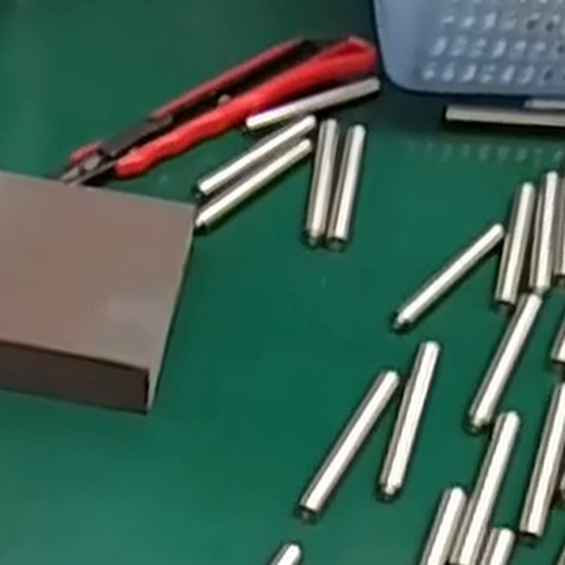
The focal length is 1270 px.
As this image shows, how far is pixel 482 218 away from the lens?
1.487 ft

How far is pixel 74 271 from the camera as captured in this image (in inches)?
15.31

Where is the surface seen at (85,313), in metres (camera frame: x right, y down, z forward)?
(-0.059, 0.009, 0.381)

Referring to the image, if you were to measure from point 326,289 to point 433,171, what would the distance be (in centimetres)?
7.0

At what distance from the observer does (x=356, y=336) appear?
0.416m

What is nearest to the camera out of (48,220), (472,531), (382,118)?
(472,531)

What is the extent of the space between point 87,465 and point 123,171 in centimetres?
12.3

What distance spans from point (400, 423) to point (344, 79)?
16.1cm

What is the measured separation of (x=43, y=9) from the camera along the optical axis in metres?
0.553

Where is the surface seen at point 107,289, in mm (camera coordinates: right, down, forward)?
(-54, 2, 386)

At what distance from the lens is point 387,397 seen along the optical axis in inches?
15.44

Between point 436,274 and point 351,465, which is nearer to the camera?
point 351,465

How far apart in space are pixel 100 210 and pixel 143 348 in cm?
5.2

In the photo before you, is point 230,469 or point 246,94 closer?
point 230,469

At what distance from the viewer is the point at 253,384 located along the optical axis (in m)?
0.401

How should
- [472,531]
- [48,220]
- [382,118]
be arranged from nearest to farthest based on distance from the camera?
[472,531] < [48,220] < [382,118]

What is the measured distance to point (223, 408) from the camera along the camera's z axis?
1.289 feet

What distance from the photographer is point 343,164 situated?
464 mm

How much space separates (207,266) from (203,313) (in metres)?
0.022

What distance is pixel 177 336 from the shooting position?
41.0cm

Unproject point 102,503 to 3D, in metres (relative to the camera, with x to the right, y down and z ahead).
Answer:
(-0.053, 0.065, 0.366)

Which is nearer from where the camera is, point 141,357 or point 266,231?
point 141,357

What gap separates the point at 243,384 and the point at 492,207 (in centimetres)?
11.9
